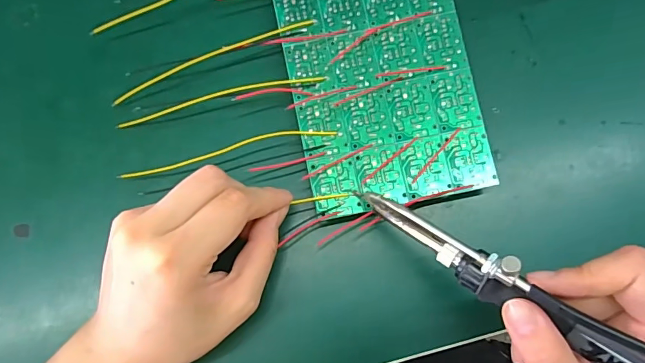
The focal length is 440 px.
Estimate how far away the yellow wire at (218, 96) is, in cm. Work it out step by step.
Opposite edges: (118, 125), (324, 77)
Physical size ≈ 12.5 cm
Size in pixels = √((324 - 118)² + (125 - 77)²) = 212 px
Depth = focal length · physical size / size in pixels = 440 · 12.5 / 212 = 25.9 cm
